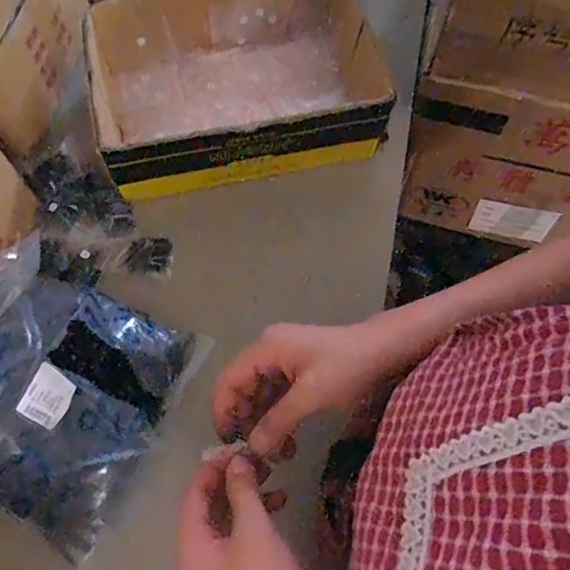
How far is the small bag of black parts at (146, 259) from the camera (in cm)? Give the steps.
Opposite edges: (121, 256), (172, 256)
Physical span ≈ 5.6 cm
Span in pixels = 172 − 121 = 51 px
Focal length ≈ 510 px
Depth = focal length × physical span ÷ span in pixels = 510 × 5.6 ÷ 51 = 56.0 cm
